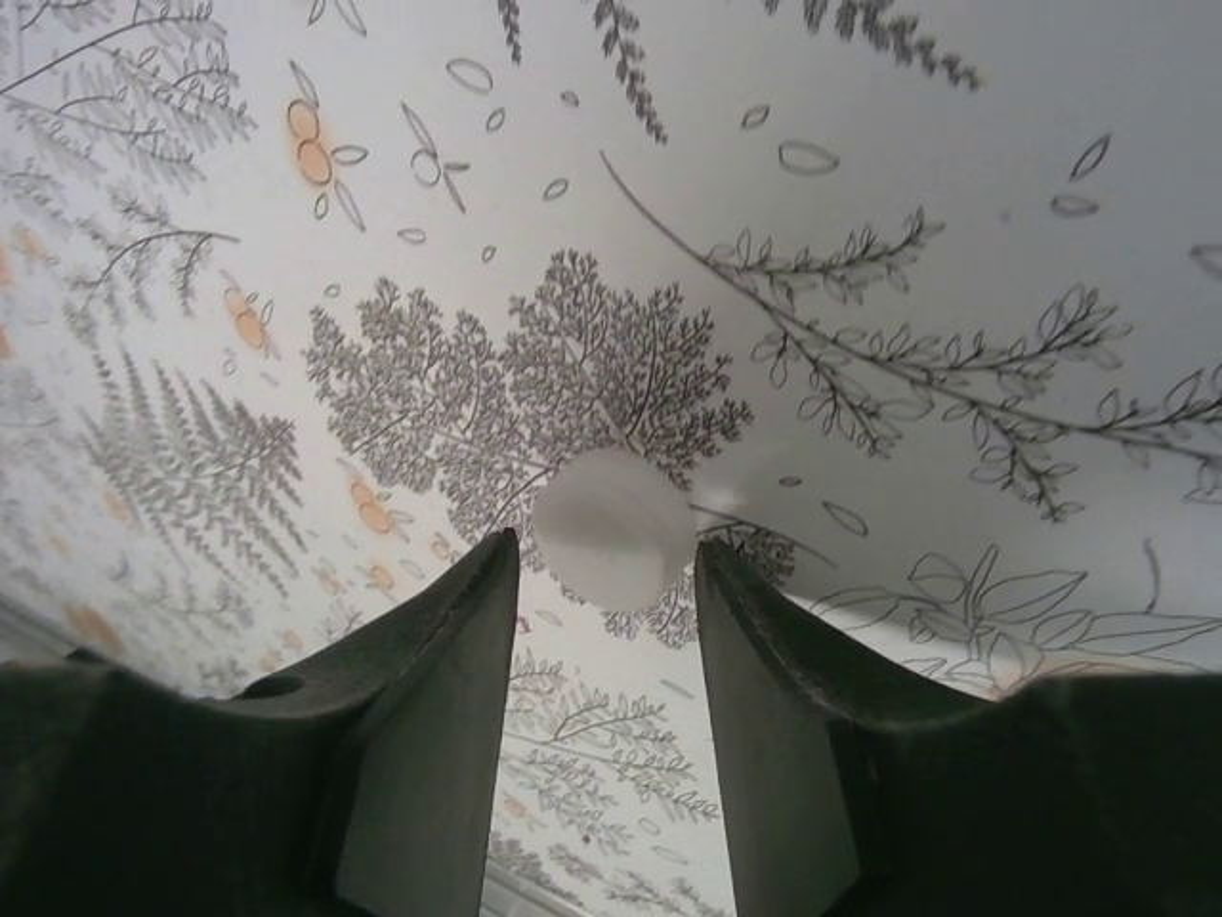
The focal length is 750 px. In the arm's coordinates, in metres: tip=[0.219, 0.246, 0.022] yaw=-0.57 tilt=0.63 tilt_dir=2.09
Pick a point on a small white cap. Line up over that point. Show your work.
Small white cap: pixel (613, 524)
Where the gripper would land: (614, 543)
Offset right in the picture: about 0.000 m
Offset up in the picture: about 0.004 m
Picture right, in the arm's axes = (cos(yaw), sin(yaw)) = (cos(-0.57), sin(-0.57)) = (0.842, -0.540)
Picture up, in the arm's axes = (-sin(yaw), cos(yaw)) = (0.540, 0.842)
Move = offset right * picture right + offset up * picture up = 0.000 * (0.842, -0.540) + 0.004 * (0.540, 0.842) = (0.002, 0.003) m
New position = tip + move = (0.219, 0.246) + (0.002, 0.003) = (0.221, 0.249) m
Distance to move = sqrt(0.002^2 + 0.003^2) = 0.004 m
Already lined up (within 0.02 m)? 0.004 < 0.02, so yes
